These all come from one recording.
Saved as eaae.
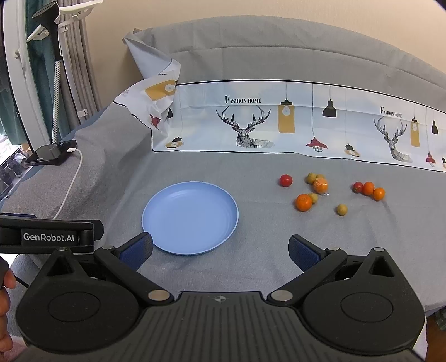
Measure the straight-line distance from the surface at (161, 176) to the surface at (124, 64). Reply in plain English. Estimated: 0.694m.
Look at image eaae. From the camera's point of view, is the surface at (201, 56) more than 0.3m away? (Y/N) Y
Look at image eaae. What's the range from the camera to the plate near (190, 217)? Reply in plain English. Roughly 0.430m from the viewpoint.
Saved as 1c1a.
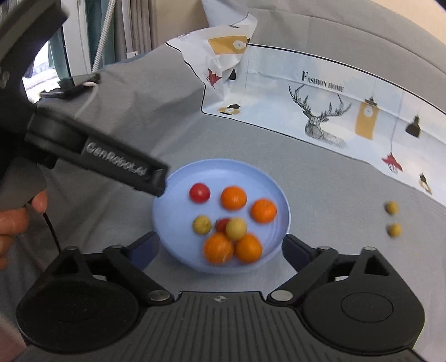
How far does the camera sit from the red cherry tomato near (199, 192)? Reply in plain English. Maybe 0.309m.
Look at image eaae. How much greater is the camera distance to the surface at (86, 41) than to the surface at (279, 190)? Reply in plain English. Around 0.203m deeper.
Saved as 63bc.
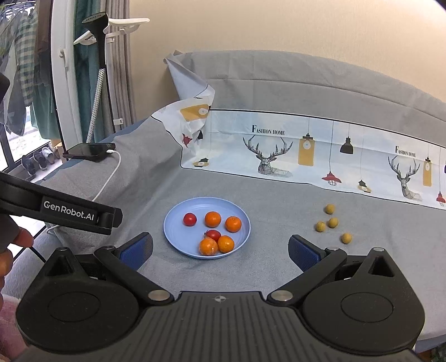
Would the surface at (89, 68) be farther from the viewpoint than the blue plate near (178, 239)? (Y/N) Y
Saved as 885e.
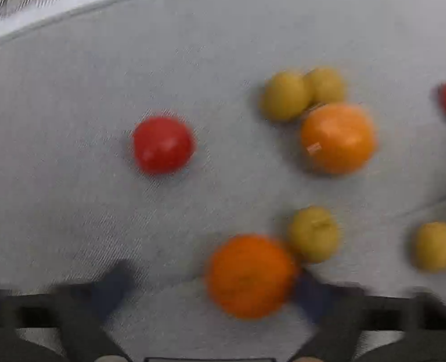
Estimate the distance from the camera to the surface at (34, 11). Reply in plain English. Depth: 0.211m.
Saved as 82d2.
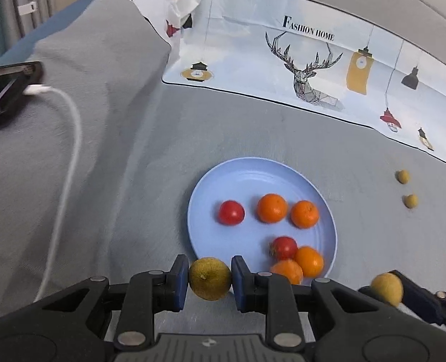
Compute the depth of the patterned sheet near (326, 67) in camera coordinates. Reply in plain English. Estimated at 0.567m.
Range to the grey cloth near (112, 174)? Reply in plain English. 0.300m or so.
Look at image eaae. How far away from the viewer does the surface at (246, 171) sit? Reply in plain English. It's about 0.558m away.
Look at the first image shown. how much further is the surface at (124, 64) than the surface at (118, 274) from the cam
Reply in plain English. Roughly 0.744m farther from the camera.
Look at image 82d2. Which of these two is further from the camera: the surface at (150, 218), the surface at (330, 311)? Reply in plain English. Probably the surface at (150, 218).
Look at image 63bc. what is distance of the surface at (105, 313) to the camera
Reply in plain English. Approximately 0.043m.
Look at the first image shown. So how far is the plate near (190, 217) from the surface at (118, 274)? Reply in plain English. Around 0.367m, point to point.
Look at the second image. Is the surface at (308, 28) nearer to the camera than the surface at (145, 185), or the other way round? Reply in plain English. The surface at (145, 185) is closer to the camera.
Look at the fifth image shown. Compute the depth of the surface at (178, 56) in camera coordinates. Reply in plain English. Close to 0.523m.
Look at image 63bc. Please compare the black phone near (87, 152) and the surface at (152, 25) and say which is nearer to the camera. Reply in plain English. Should be the black phone near (87, 152).
